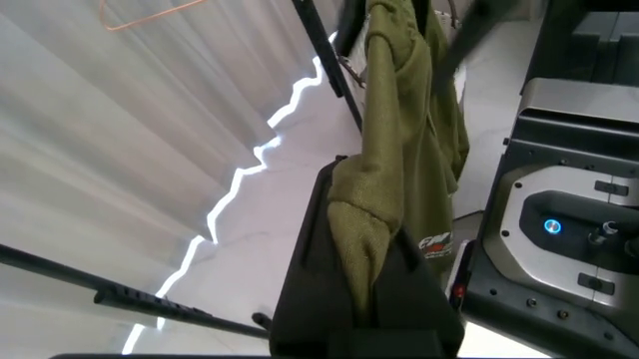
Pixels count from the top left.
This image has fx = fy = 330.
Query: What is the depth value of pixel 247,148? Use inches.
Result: I'd estimate 60.8 inches.
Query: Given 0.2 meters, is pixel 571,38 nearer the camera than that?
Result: no
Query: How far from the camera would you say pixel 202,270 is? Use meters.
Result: 1.405 meters or so.
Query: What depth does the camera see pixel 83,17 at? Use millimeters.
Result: 944 millimeters or so.
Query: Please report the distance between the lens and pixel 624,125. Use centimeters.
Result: Close to 34.5 centimeters.
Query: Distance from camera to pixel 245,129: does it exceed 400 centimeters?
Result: no
